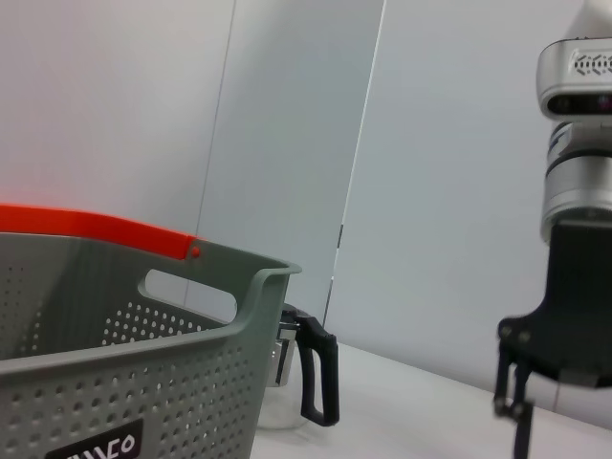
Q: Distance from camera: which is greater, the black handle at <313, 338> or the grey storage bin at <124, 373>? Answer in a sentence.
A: The farther one is the black handle.
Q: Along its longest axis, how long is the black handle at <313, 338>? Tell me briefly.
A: Around 10.8 centimetres long.
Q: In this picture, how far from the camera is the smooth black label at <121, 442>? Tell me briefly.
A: About 30.1 centimetres from the camera.
